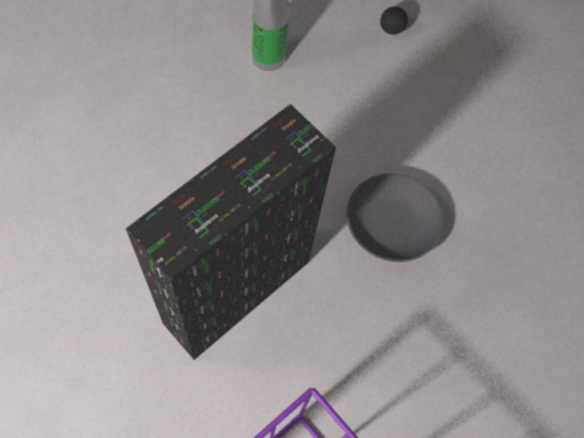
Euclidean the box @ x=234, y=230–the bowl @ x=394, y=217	37.6 centimetres
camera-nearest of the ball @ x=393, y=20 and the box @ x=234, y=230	the box
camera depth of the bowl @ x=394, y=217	92.1 centimetres
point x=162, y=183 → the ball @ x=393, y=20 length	40.0 centimetres
